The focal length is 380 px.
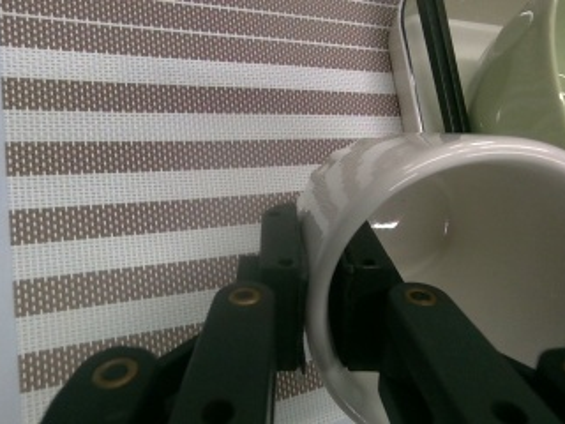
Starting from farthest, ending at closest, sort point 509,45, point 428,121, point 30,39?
point 428,121 > point 509,45 > point 30,39

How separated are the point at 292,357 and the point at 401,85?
150 mm

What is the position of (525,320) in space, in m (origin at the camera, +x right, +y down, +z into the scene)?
(0.078, 0.035, 0.123)

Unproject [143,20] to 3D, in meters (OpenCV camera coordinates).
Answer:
(-0.054, -0.074, 0.146)

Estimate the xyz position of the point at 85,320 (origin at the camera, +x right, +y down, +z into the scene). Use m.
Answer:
(-0.065, 0.036, 0.124)

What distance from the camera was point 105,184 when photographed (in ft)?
0.433

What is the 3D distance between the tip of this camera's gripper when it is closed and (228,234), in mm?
43

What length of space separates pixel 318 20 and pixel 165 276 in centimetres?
13.3

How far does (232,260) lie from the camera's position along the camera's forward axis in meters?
0.145

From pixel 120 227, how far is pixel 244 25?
98 mm

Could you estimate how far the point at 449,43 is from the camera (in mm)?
173

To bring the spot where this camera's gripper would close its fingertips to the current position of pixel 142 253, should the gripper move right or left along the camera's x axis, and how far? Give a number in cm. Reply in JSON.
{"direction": "left", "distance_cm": 5.6}

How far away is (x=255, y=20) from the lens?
0.165 meters

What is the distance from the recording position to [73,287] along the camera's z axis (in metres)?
0.124

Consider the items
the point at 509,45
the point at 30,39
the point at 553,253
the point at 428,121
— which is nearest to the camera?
the point at 553,253

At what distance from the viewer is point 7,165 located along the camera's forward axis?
0.399 ft

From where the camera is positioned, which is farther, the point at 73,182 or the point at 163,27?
the point at 163,27

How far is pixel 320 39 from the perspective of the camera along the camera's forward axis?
176 millimetres

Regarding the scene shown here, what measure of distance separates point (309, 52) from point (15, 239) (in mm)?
138

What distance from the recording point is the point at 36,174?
124mm

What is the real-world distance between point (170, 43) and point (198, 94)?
0.90 inches

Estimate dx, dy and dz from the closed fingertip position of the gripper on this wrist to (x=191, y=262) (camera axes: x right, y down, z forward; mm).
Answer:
(-40, 11, 26)

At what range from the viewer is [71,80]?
0.133 metres

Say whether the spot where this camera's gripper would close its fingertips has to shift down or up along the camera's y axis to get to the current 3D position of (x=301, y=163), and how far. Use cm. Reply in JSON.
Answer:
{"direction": "up", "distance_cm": 2.8}

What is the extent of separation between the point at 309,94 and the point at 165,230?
0.086 m

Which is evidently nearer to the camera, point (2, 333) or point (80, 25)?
point (2, 333)

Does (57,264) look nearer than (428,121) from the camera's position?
Yes
